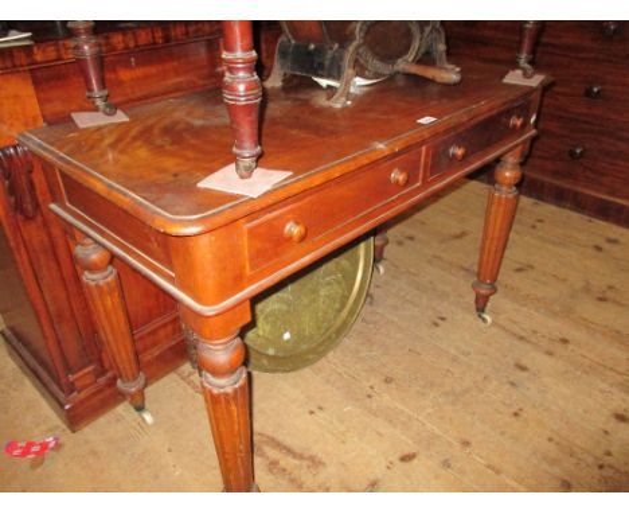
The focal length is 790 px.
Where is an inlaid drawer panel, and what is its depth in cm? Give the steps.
Location: (328, 207)
Edge pixels: (247, 248), (422, 158)
Size in the image = sqrt((422 - 247)^2 + (248 - 158)^2) = 197 px
Real size: about 34.7 cm
Distance from the camera = focal length * real size / size in the image = 790 * 34.7 / 197 = 139.2 cm
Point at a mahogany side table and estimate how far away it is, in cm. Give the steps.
Location: (277, 224)
Edge pixels: (79, 268), (535, 115)
Size in the image = sqrt((535 - 79)^2 + (268 - 115)^2) = 481 px
Real size: about 86.9 cm
Distance from the camera = focal length * real size / size in the image = 790 * 86.9 / 481 = 142.7 cm
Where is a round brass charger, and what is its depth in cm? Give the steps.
Location: (309, 310)
Edge pixels: (250, 366), (372, 249)
Size in the image = sqrt((372 - 250)^2 + (366 - 249)^2) = 169 px
Real size: about 43.5 cm
Distance from the camera = focal length * real size / size in the image = 790 * 43.5 / 169 = 203.3 cm
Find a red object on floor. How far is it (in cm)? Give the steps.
Location: (30, 447)
Edge pixels: (4, 451), (58, 443)
Size in the image = sqrt((58 - 4)^2 + (451 - 443)^2) = 55 px
Real size: about 12.4 cm
Distance from the camera = focal length * real size / size in the image = 790 * 12.4 / 55 = 178.1 cm
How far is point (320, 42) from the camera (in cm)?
166.3
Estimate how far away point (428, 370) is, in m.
2.043
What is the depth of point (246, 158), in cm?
126.5
